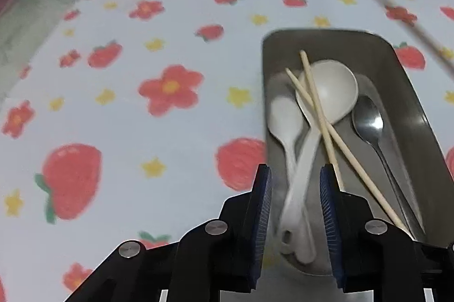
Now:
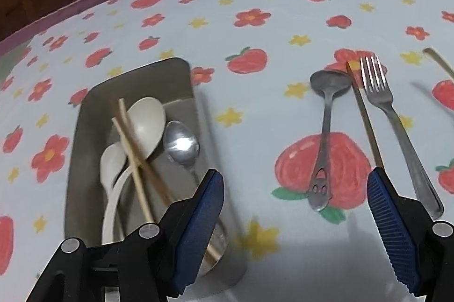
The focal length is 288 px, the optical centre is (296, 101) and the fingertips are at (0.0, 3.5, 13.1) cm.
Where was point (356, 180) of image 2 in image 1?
out of view
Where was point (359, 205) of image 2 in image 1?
out of view
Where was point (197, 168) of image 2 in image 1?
[383, 147]
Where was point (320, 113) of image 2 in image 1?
out of view
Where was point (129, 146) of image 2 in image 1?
[315, 107]
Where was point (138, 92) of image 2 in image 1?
[320, 52]
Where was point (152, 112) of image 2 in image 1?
[341, 78]
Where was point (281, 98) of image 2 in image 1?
[443, 101]
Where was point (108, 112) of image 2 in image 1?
[277, 61]
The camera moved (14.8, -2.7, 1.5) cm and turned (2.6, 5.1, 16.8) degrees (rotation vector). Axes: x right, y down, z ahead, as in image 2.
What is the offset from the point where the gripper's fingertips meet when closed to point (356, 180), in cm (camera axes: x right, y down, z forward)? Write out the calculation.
Match in image 1: out of view, so can't triangulate
Depth by eye ≈ 22.2 cm
Right of the camera ≈ 4.8 cm
Down from the camera ≈ 6.4 cm
From the fingertips = (right, down, depth) - fingertips = (4.8, 6.4, 22.2) - (0.0, 3.5, 13.1) = (4.8, 2.9, 9.1) cm
If I closed now, would that point be between the fingertips? no
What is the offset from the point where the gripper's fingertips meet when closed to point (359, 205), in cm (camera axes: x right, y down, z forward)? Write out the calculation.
Match in image 1: out of view, so can't triangulate
Depth by eye ≈ 20.7 cm
Right of the camera ≈ 4.8 cm
Down from the camera ≈ 8.0 cm
From the fingertips = (right, down, depth) - fingertips = (4.8, 8.0, 20.7) - (0.0, 3.5, 13.1) = (4.8, 4.5, 7.6) cm
If I closed now, would that point be between the fingertips? no
